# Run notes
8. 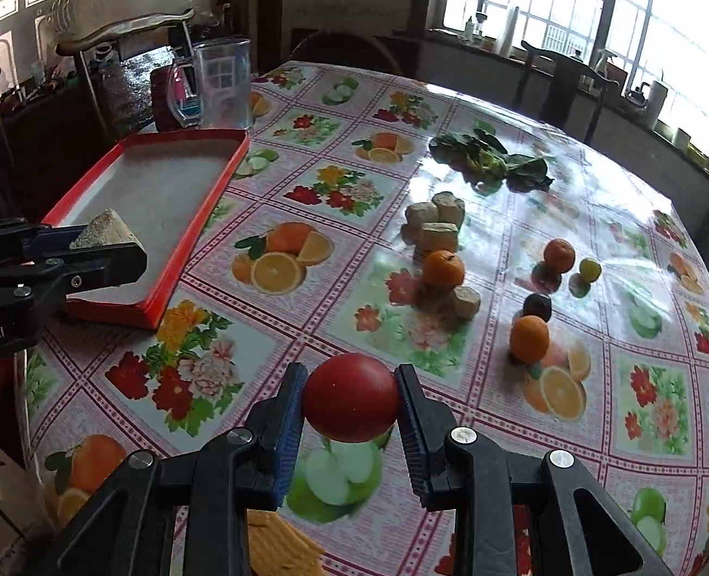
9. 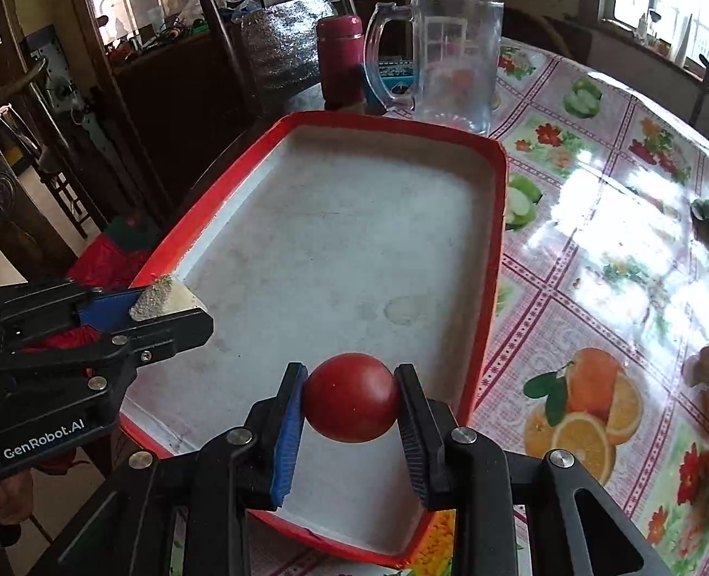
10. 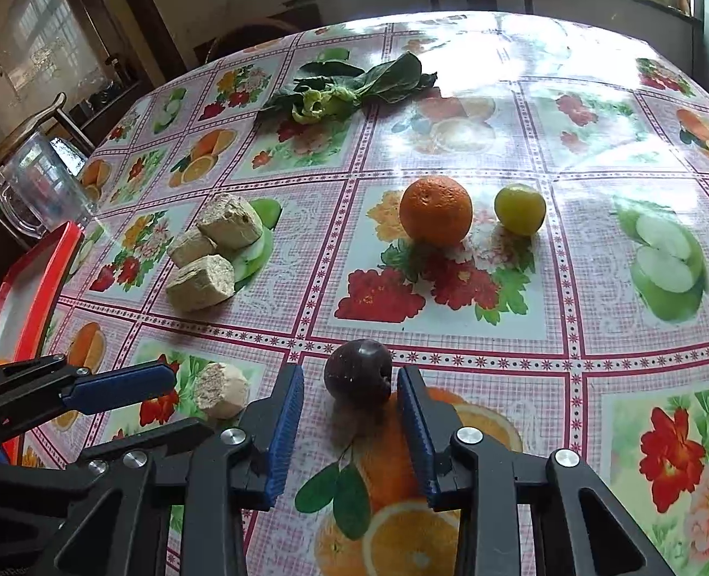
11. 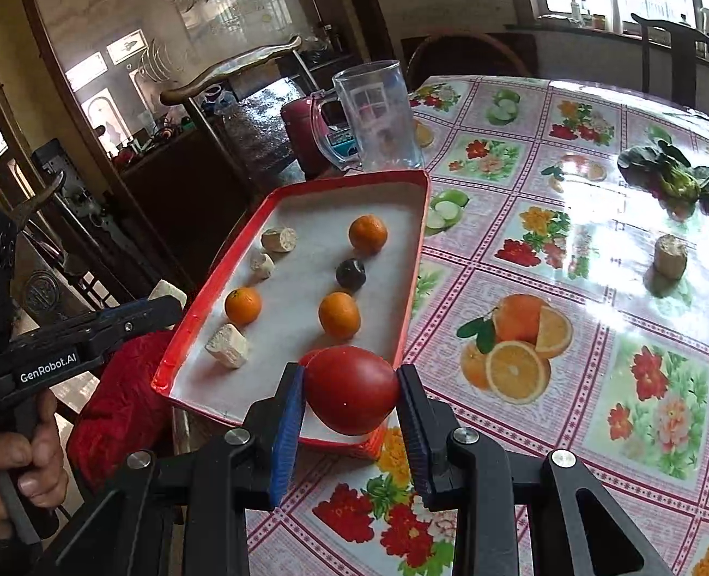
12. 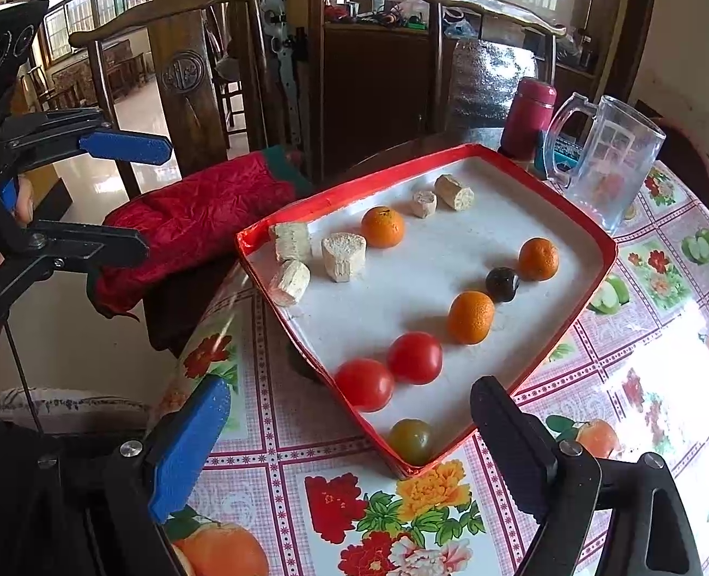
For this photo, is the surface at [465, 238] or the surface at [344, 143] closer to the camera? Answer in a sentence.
Comparing the surface at [465, 238] with the surface at [344, 143], the nearer to the camera is the surface at [465, 238].
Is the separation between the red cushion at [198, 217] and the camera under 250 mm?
no
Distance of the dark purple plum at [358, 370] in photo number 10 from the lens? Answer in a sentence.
The distance from the camera to the dark purple plum at [358, 370] in photo number 10 is 116 mm.
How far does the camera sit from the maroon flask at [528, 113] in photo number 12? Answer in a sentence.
The camera sees the maroon flask at [528, 113] in photo number 12 at a depth of 410 mm.
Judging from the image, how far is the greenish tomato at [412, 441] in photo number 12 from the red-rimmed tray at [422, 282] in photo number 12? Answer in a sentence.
distance from the greenish tomato at [412, 441] in photo number 12 to the red-rimmed tray at [422, 282] in photo number 12 is roughly 127 mm
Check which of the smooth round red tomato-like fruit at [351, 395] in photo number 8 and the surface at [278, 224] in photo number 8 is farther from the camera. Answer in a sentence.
Of the two, the smooth round red tomato-like fruit at [351, 395] in photo number 8 and the surface at [278, 224] in photo number 8, the farther is the surface at [278, 224] in photo number 8.
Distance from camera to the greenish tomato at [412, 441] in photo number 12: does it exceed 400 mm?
no
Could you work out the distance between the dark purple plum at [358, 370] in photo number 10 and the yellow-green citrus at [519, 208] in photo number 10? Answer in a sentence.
The Euclidean distance from the dark purple plum at [358, 370] in photo number 10 to the yellow-green citrus at [519, 208] in photo number 10 measures 107 mm.
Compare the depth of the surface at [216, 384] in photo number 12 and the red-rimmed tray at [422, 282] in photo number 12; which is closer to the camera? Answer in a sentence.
Comparing the surface at [216, 384] in photo number 12 and the red-rimmed tray at [422, 282] in photo number 12, the smaller distance from the camera belongs to the surface at [216, 384] in photo number 12.
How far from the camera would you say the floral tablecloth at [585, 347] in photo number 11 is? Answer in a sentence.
The depth of the floral tablecloth at [585, 347] in photo number 11 is 191 mm.
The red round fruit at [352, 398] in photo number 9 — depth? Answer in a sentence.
From the look of it, the red round fruit at [352, 398] in photo number 9 is 99 mm from the camera.
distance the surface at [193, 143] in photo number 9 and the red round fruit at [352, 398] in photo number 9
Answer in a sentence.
A straight line from the surface at [193, 143] in photo number 9 to the red round fruit at [352, 398] in photo number 9 would be 1173 mm long.
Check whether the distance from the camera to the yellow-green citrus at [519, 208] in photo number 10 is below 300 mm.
yes
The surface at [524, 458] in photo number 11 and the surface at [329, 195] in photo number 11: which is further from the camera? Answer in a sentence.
Depth comparison of the surface at [524, 458] in photo number 11 and the surface at [329, 195] in photo number 11: the farther is the surface at [329, 195] in photo number 11.
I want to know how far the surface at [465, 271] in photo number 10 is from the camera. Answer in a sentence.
The z-distance from the camera to the surface at [465, 271] in photo number 10 is 154 mm.
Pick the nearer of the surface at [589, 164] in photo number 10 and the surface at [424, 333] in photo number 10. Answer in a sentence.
Between the surface at [424, 333] in photo number 10 and the surface at [589, 164] in photo number 10, the nearer to the camera turns out to be the surface at [424, 333] in photo number 10.
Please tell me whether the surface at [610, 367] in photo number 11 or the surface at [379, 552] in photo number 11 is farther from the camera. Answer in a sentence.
Of the surface at [610, 367] in photo number 11 and the surface at [379, 552] in photo number 11, the camera is farther from the surface at [610, 367] in photo number 11.
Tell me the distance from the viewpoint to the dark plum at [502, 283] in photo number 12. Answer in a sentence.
The image puts the dark plum at [502, 283] in photo number 12 at a depth of 231 mm.
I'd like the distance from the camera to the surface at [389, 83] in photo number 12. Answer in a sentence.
The surface at [389, 83] in photo number 12 sits 1006 mm from the camera.
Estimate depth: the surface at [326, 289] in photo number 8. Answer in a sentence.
The camera sees the surface at [326, 289] in photo number 8 at a depth of 260 mm.
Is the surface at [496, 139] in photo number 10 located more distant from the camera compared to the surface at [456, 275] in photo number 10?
yes
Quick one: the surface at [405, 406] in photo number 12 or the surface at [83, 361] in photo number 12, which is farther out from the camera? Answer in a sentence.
Between the surface at [83, 361] in photo number 12 and the surface at [405, 406] in photo number 12, the greater distance from the camera belongs to the surface at [83, 361] in photo number 12.
